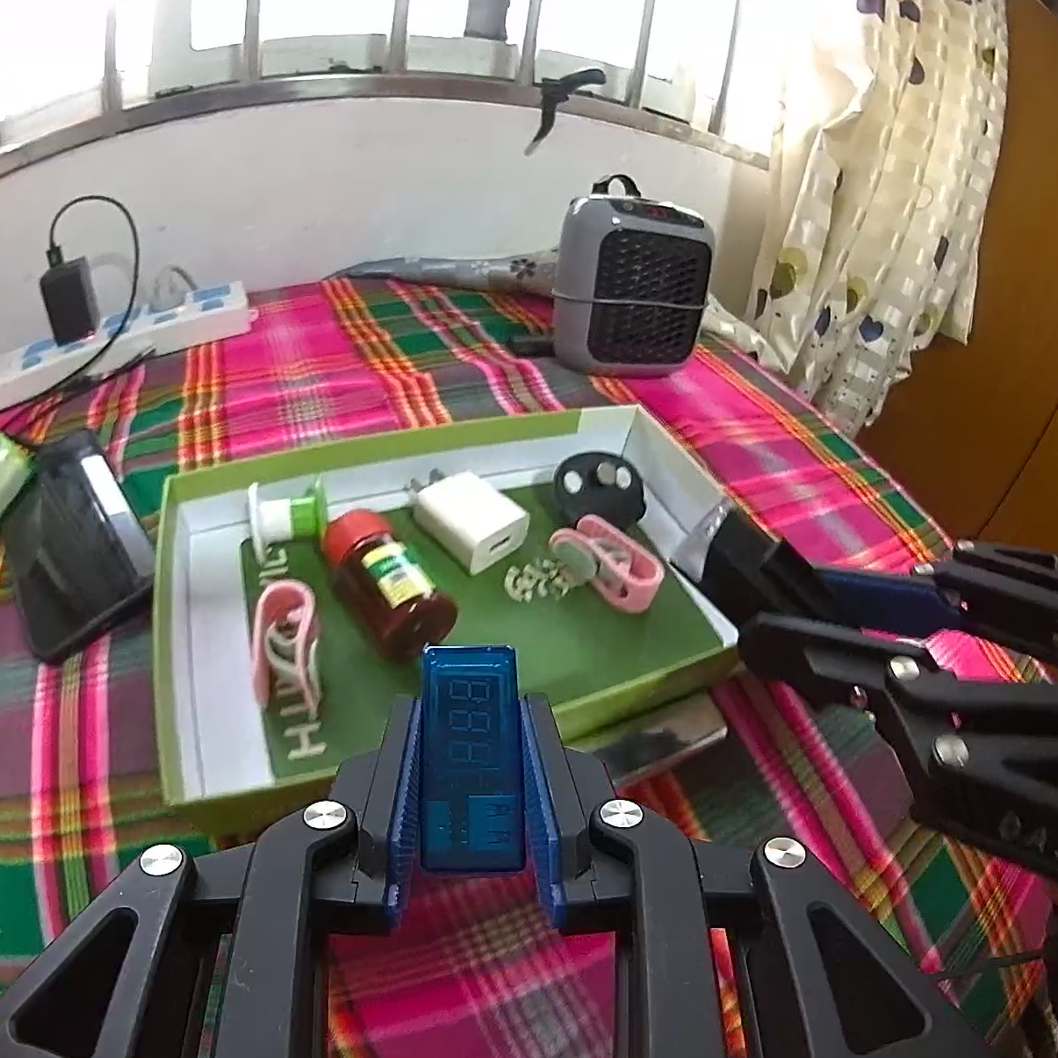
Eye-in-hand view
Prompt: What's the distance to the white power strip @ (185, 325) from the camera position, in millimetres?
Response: The white power strip @ (185, 325) sits about 354 millimetres away.

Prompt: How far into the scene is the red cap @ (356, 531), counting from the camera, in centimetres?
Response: I'd say 20.0 centimetres.

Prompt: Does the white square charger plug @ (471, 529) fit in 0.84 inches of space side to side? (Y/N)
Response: N.

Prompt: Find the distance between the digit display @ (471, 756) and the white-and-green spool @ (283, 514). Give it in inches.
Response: About 5.5 inches, straight-line.

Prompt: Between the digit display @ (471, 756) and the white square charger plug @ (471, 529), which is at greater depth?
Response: It would be the white square charger plug.

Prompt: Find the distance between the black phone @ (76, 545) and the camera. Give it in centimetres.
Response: Depth: 21.1 centimetres.

